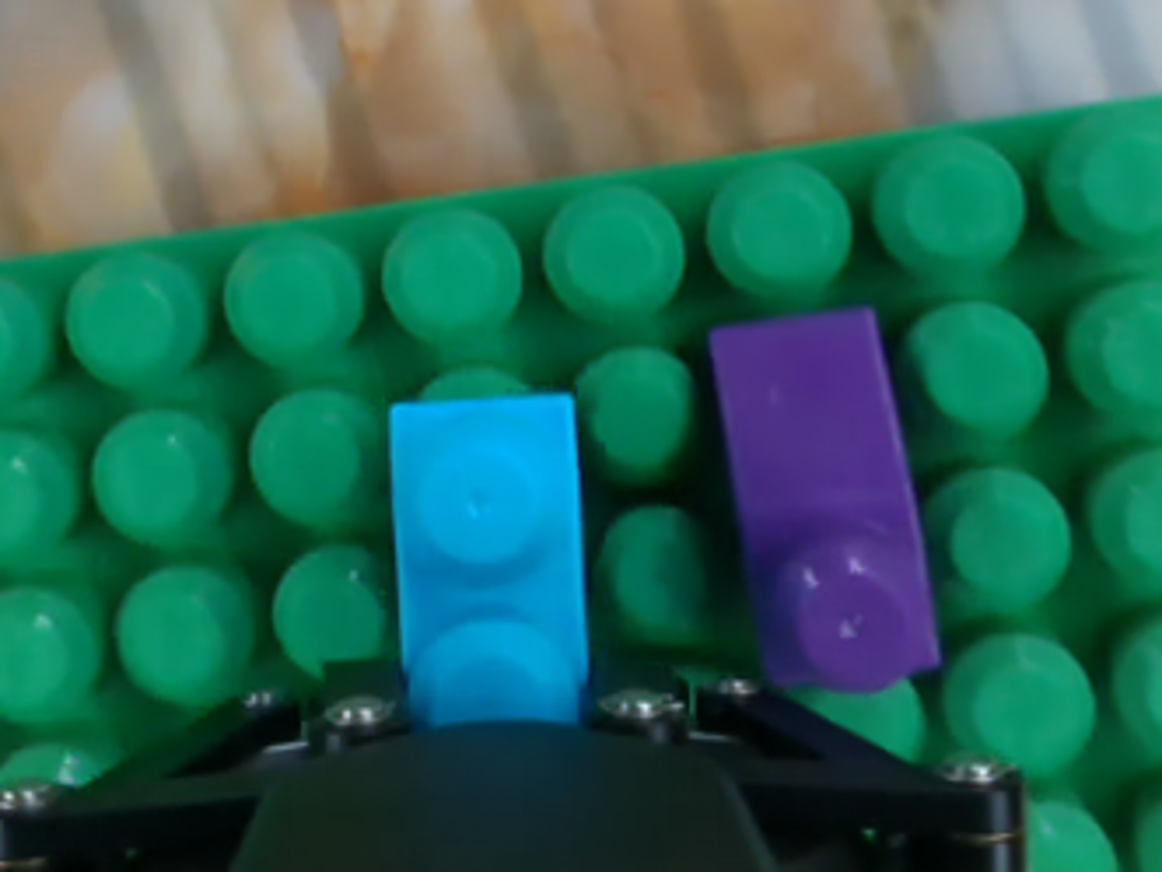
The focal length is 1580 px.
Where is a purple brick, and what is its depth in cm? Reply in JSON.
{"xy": [817, 450], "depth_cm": 28.7}
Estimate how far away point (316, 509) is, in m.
0.310
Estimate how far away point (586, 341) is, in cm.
31.7
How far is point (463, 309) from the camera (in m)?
0.305
